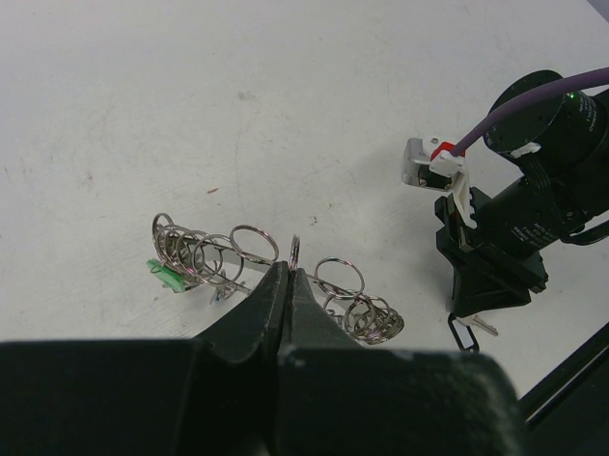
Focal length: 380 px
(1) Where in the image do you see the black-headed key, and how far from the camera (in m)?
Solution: 484,327, 0.401m
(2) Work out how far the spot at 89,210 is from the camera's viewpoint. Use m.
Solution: 0.374m
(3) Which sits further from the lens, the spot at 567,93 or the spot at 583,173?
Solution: The spot at 583,173
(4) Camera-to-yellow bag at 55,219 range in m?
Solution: Not found
